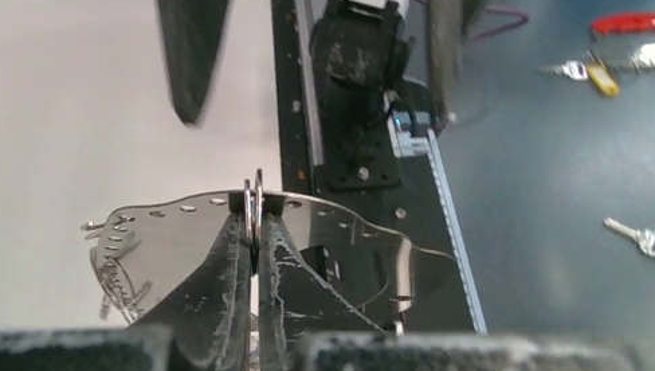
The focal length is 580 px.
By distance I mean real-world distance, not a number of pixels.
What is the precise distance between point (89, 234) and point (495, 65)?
1.588ft

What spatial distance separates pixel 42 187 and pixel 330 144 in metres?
0.295

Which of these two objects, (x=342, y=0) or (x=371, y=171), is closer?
(x=342, y=0)

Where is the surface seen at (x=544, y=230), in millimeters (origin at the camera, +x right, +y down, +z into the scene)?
(199, 41, 564)

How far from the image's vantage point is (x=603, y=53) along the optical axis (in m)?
0.708

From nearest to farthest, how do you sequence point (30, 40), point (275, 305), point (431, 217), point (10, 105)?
1. point (275, 305)
2. point (431, 217)
3. point (10, 105)
4. point (30, 40)

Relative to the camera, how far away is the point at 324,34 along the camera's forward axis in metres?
0.509

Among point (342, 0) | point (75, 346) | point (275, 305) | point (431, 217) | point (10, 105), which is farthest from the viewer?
point (10, 105)

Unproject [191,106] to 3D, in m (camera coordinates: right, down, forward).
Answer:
(-0.043, -0.025, 0.178)

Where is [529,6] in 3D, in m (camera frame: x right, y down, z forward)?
(0.253, -0.228, 0.752)

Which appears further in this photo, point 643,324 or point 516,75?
point 516,75

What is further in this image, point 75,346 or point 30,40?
point 30,40

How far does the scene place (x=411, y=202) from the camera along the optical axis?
0.570 m

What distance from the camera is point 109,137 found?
0.593 metres

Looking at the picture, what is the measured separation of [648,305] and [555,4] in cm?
40.3

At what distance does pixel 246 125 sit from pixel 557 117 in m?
0.335

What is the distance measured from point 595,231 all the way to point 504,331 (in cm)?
14.2

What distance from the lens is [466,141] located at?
61.8 cm

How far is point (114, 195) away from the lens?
0.553 meters

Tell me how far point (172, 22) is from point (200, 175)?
16.38 inches

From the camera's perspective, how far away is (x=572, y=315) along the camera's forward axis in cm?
51.8

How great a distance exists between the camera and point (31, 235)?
1.706ft

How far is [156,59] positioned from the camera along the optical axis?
66.3 centimetres
